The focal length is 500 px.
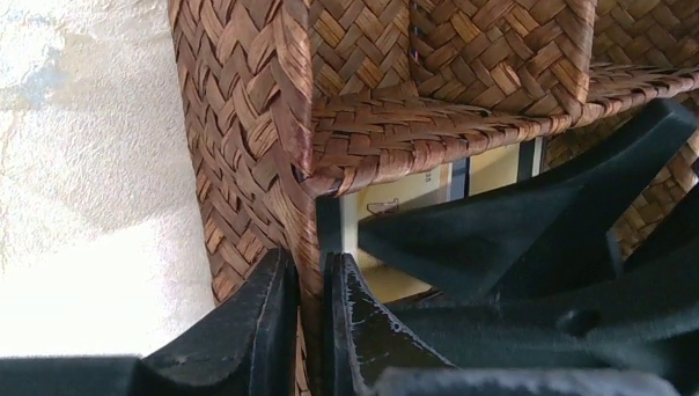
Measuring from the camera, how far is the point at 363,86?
0.187m

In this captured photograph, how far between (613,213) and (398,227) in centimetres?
7.5

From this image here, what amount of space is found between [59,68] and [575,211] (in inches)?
6.65

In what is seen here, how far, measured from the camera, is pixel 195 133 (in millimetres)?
156

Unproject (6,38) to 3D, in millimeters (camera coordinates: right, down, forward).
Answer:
(-90, -42, 127)

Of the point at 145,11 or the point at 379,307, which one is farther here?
the point at 145,11

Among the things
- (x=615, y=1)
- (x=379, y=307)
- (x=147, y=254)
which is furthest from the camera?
(x=615, y=1)

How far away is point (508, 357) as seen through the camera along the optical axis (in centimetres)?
12.5

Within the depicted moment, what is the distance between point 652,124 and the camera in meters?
0.163

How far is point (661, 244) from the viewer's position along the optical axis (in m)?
0.152

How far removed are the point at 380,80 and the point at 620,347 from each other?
12.0 centimetres

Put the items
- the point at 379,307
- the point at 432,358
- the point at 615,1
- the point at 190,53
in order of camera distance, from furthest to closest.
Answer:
1. the point at 615,1
2. the point at 190,53
3. the point at 379,307
4. the point at 432,358

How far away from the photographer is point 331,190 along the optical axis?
0.369ft

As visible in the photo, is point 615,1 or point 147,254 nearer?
point 147,254

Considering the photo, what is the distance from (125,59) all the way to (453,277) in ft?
0.448

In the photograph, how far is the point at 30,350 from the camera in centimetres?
15.5

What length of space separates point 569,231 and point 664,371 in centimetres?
7.2

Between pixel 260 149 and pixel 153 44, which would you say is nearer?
pixel 260 149

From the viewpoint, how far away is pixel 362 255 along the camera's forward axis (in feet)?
0.657

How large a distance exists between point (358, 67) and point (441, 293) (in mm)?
94

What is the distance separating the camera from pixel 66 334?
0.160m

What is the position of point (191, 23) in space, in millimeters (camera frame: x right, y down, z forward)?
(-44, -48, 135)

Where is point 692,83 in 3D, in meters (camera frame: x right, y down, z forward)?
(0.126, -0.042, 0.182)
